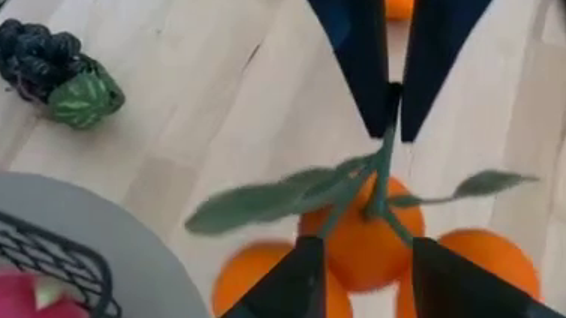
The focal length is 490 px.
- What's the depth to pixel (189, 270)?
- I'd say 369 mm.
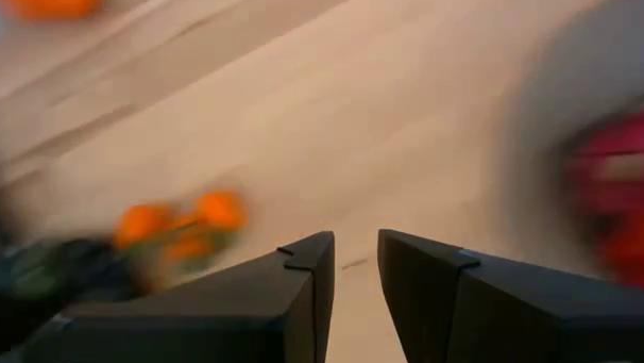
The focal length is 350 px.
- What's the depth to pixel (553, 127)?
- I'd say 343 mm.
